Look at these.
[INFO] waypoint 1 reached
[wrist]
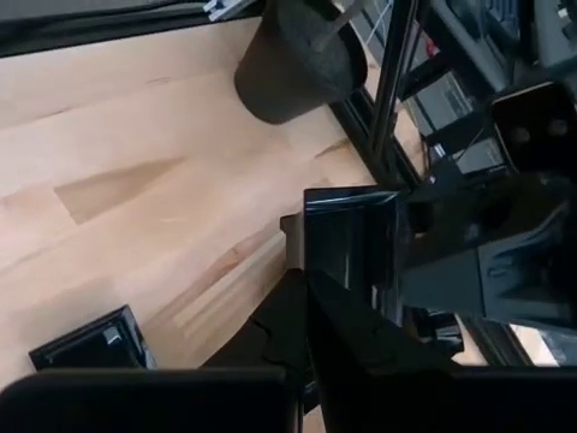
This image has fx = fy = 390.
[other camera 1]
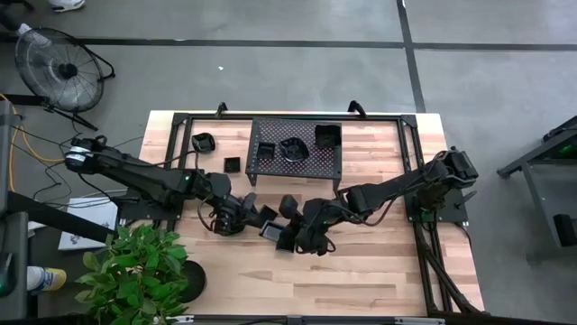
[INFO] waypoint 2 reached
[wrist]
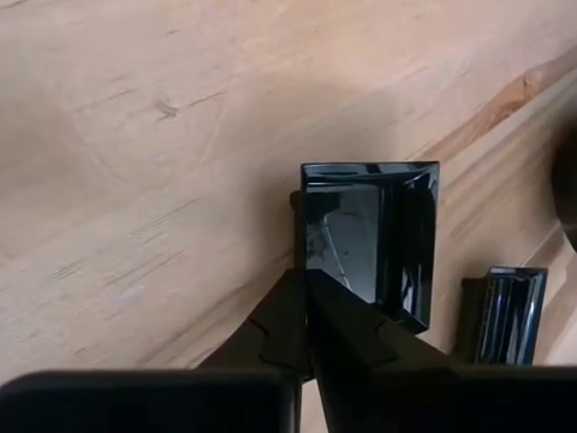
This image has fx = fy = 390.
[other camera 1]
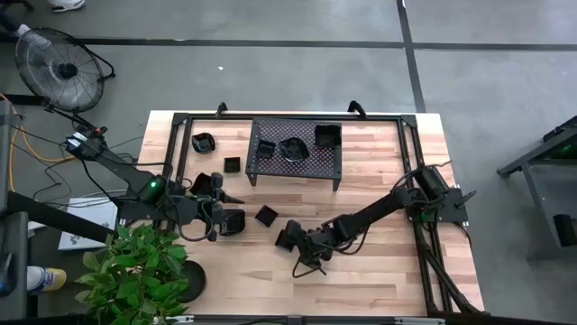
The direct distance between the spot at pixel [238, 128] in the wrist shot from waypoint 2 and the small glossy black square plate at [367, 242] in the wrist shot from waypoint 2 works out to 5.0 cm.
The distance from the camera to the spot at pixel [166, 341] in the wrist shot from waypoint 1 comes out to 28.1 cm.
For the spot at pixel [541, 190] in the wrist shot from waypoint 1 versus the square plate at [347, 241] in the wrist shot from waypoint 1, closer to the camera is the square plate at [347, 241] in the wrist shot from waypoint 1.
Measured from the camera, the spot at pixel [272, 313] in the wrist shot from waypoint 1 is 7.6 cm away.
